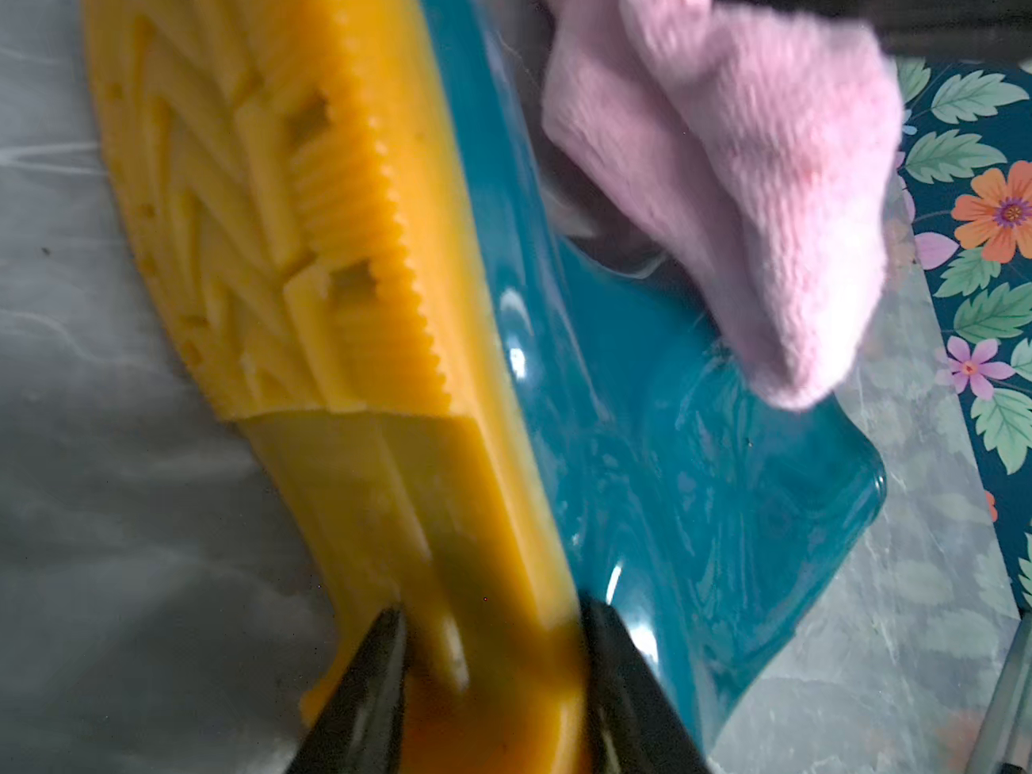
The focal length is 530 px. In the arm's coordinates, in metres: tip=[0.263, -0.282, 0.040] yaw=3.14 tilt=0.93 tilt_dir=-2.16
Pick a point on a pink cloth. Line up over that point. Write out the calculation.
Pink cloth: at (726, 113)
Spot straight below the gripper: (414, 598)
Offset right in the image ≈ 0.036 m
Offset up in the image ≈ 0.096 m
Image right, in the arm's axes = (cos(yaw), sin(yaw)) = (cos(3.14), sin(3.14)) = (-1.000, 0.002)
Image up, in the arm's axes = (-sin(yaw), cos(yaw)) = (-0.002, -1.000)
Move = offset right · image right + offset up · image up = 0.036 · (-1.000, 0.002) + 0.096 · (-0.002, -1.000) = (-0.036, -0.096) m
Goal = tip + move = (0.263, -0.282) + (-0.036, -0.096) = (0.227, -0.378) m
Length of the move = √((-0.036)² + (-0.096)²) = 0.103 m
Already lined up (within 0.02 m)? 0.103 ≥ 0.02, so no
